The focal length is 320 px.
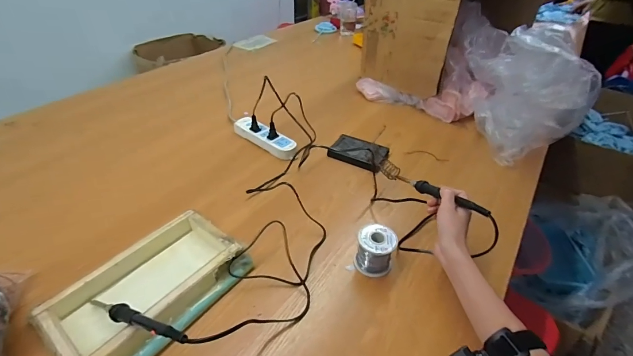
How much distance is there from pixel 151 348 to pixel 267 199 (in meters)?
0.299

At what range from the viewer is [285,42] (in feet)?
4.710

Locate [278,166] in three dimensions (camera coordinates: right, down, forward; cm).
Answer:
(-8.9, -2.7, 75.1)

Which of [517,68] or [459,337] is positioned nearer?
[459,337]

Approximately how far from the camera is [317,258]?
21.77 inches

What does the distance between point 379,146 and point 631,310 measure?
54.80 inches

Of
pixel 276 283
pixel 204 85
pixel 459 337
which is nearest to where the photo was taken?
pixel 459 337

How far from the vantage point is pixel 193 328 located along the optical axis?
447 mm

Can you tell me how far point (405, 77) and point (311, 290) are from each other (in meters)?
0.732

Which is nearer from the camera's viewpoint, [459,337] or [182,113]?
[459,337]

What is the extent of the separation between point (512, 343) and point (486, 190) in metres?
0.415

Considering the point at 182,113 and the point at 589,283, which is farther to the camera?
the point at 589,283

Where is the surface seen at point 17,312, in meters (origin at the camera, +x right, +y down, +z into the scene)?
(-0.418, 0.188, 0.451)

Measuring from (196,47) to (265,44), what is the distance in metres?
0.882

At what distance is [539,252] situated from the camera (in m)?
1.087

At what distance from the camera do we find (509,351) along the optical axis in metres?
0.366

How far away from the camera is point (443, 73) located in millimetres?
889

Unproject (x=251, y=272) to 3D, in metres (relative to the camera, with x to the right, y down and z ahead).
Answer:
(-0.105, 0.153, 0.522)

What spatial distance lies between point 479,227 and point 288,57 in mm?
1043

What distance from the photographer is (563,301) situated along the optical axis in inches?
44.44

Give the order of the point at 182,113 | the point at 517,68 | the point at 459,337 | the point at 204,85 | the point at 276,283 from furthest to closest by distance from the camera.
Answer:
the point at 204,85 → the point at 182,113 → the point at 517,68 → the point at 276,283 → the point at 459,337

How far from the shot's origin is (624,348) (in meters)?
1.198

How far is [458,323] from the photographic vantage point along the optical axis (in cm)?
46.3
